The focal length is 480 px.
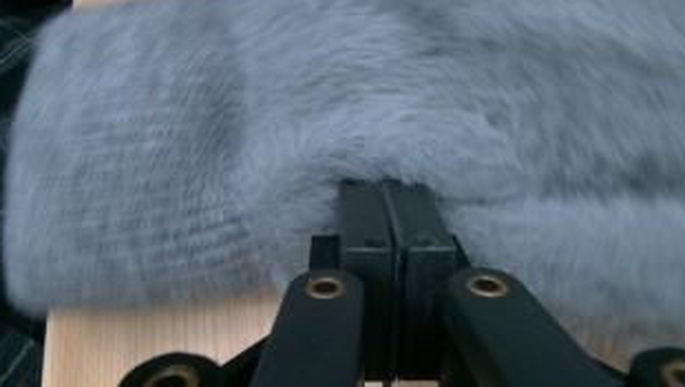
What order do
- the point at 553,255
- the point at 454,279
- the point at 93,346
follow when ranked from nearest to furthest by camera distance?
the point at 454,279, the point at 553,255, the point at 93,346

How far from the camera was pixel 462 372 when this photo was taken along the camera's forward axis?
7.1 centimetres

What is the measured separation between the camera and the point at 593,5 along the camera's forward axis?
0.363 feet

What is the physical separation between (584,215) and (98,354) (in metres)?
0.114

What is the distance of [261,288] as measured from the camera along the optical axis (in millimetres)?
111

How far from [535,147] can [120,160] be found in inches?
3.72

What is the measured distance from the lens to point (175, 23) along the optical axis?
0.137 metres

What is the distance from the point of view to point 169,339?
0.368 feet

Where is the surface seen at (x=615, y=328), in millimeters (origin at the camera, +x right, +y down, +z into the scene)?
(54, 27, 96)

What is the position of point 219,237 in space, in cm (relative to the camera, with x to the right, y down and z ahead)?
(-2.8, 1.0, 10.8)

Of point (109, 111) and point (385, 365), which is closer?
point (385, 365)

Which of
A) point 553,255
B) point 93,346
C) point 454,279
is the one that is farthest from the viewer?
point 93,346

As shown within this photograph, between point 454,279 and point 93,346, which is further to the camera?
point 93,346

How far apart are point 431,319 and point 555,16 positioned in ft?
0.252

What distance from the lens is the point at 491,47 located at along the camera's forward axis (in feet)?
0.360

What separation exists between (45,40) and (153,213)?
7.5 cm

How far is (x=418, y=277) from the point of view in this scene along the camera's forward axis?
0.076 metres

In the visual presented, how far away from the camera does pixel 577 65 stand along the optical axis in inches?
4.16

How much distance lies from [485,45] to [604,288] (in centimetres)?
5.8

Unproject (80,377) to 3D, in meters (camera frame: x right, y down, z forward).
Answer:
(-0.068, 0.048, 0.126)

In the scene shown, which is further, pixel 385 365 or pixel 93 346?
pixel 93 346

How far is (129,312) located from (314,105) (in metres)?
0.068

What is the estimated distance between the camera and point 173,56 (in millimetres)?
129
